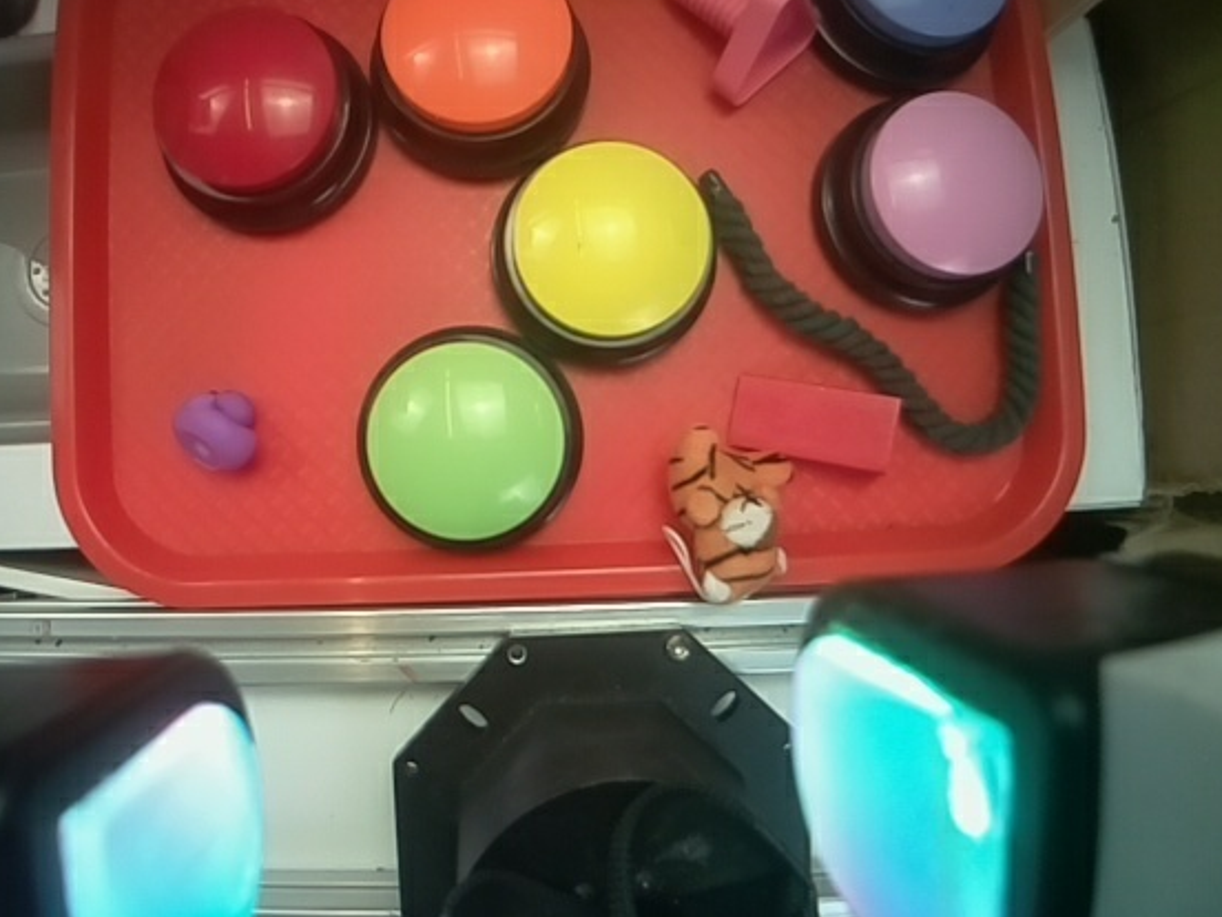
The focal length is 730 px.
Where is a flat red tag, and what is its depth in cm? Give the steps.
Location: (811, 424)
Edges: (732, 407), (895, 437)
Span in pixels = √((895 − 732)² + (437 − 407)²) = 166 px
Real span ≈ 6.2 cm
Depth = focal length × real span / span in pixels = 730 × 6.2 / 166 = 27.3 cm
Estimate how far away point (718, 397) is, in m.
0.296
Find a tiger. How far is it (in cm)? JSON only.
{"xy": [729, 512], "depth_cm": 25.7}
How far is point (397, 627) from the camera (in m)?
0.287
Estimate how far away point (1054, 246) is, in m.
0.286
